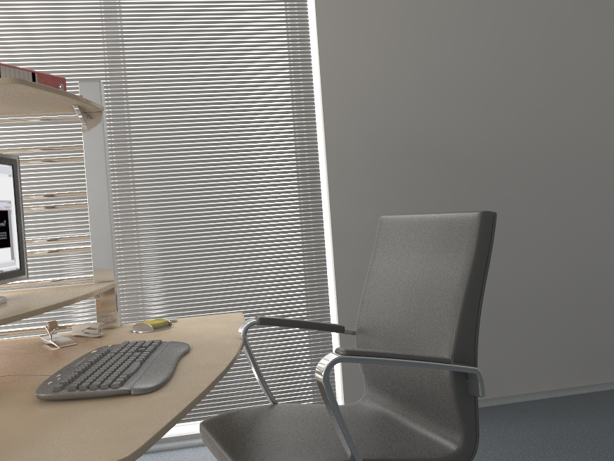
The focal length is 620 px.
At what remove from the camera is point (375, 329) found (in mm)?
1769

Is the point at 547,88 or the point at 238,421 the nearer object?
the point at 238,421

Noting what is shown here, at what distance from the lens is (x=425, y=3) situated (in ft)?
10.4

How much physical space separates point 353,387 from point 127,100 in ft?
5.88

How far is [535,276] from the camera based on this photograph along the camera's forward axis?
330 centimetres

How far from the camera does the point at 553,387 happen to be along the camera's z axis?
3328 millimetres

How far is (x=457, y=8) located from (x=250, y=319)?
7.22 ft

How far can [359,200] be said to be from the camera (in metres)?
3.13

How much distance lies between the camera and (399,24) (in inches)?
124

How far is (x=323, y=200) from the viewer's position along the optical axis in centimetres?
324

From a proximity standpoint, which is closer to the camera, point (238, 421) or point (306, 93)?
point (238, 421)

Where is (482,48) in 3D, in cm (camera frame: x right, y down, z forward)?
(92, -95, 322)

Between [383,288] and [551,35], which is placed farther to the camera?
[551,35]

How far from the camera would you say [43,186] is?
2945 mm

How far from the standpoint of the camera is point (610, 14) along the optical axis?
11.0 ft

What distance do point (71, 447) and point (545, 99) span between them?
3.00m

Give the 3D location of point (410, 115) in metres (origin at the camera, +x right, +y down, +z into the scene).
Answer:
(0.53, -0.59, 3.17)

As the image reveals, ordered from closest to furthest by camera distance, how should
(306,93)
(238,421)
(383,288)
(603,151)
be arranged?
(238,421) < (383,288) < (306,93) < (603,151)

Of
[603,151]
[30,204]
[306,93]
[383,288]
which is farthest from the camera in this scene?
[603,151]

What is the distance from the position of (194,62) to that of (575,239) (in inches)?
86.5

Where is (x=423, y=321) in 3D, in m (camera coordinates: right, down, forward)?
(0.29, 0.23, 1.56)

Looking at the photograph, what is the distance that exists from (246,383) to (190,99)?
4.69 feet

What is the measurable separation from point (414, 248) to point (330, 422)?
51 cm
